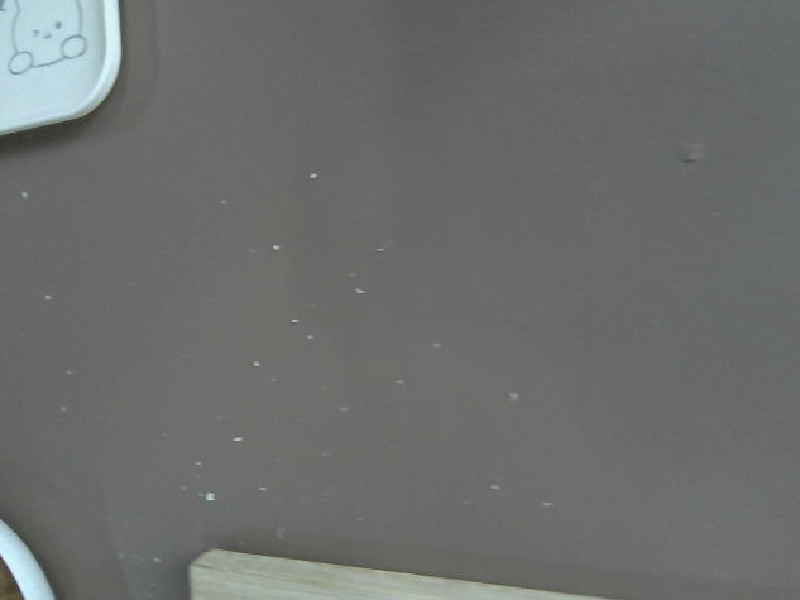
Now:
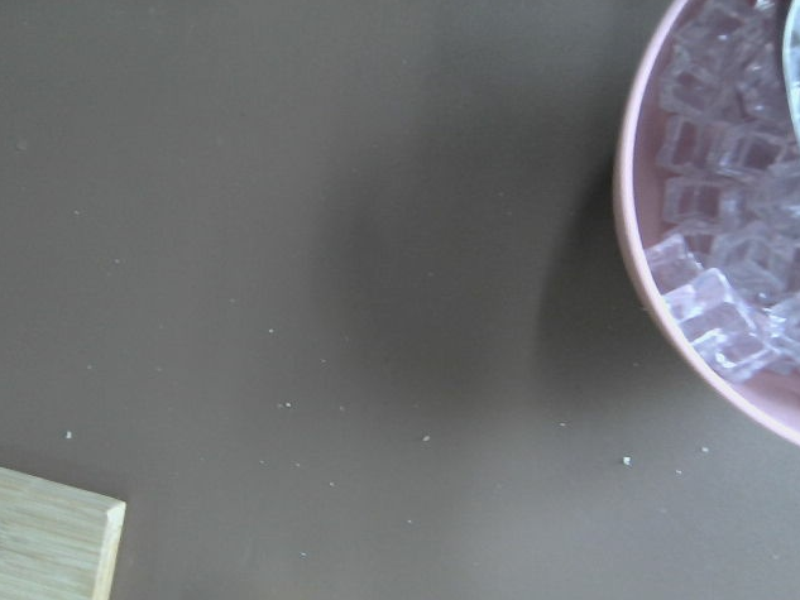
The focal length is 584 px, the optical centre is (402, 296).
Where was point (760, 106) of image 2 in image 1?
out of view
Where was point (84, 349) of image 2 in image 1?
out of view
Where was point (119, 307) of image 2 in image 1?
out of view
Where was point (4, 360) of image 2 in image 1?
[746, 464]
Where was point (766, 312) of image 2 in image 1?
out of view
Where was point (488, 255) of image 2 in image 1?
out of view
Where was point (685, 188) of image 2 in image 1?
out of view
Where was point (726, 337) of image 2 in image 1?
out of view
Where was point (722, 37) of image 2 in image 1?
out of view
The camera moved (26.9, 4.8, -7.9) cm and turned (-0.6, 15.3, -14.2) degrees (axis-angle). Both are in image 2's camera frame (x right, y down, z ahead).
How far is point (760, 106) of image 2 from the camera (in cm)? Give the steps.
Match in image 1: out of view, so can't triangulate
Depth ≈ 23.2 cm
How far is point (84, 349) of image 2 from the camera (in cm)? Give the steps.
Match in image 1: out of view, so can't triangulate
Depth ≈ 31.8 cm
